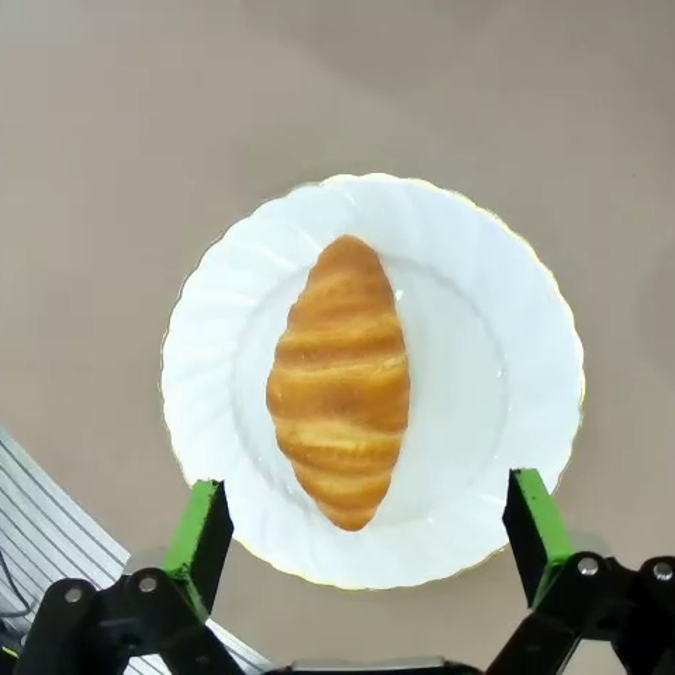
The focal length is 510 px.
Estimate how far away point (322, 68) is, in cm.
24.2
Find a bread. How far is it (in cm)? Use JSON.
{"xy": [341, 380], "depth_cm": 21.9}
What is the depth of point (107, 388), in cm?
29.1
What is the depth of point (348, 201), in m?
0.240
